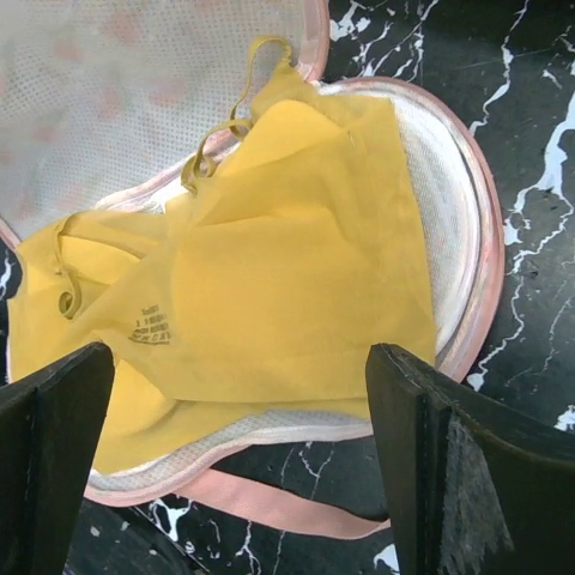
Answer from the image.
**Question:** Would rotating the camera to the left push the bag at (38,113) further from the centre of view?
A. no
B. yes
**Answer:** A. no

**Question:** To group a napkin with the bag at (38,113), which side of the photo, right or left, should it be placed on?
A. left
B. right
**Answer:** A. left

